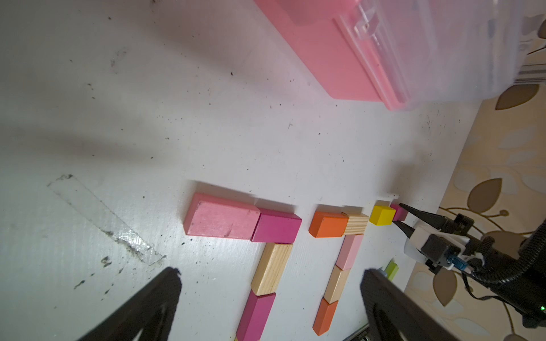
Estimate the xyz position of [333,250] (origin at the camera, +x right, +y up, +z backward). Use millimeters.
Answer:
(99, -120, -305)

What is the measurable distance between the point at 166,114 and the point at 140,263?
0.108m

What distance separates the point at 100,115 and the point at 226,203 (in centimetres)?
9.7

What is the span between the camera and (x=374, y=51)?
4.60 inches

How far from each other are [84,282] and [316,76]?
239mm

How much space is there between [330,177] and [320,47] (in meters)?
0.149

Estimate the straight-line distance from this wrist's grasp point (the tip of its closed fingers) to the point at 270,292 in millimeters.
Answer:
150

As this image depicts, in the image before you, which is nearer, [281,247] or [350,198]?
[281,247]

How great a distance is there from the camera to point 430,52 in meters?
0.110

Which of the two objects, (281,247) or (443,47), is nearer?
(443,47)

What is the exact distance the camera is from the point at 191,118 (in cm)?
13.9

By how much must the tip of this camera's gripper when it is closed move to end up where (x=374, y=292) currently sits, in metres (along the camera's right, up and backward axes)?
(0.045, 0.000, 0.011)

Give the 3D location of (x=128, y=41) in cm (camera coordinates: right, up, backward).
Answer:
(-8.3, 7.0, -11.0)

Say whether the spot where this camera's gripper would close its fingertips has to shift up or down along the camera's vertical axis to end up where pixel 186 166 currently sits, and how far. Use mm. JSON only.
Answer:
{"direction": "up", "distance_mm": 53}

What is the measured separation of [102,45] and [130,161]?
6.3cm

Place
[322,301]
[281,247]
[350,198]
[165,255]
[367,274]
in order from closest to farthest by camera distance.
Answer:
[367,274] → [165,255] → [281,247] → [350,198] → [322,301]

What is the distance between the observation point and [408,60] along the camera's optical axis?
0.121 m

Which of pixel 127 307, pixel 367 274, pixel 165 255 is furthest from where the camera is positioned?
pixel 165 255

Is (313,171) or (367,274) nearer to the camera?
(367,274)

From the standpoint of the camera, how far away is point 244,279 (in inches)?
8.35

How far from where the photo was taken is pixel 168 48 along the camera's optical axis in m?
0.121

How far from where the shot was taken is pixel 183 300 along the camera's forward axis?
176 mm

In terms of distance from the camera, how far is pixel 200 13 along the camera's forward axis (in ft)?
0.411

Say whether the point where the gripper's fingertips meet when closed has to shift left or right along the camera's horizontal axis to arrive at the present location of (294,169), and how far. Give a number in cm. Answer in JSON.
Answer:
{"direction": "right", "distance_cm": 2.4}

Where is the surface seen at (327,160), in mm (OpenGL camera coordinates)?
(69, 11, -237)

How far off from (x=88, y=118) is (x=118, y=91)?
0.071 ft

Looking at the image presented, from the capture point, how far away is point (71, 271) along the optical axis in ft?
0.407
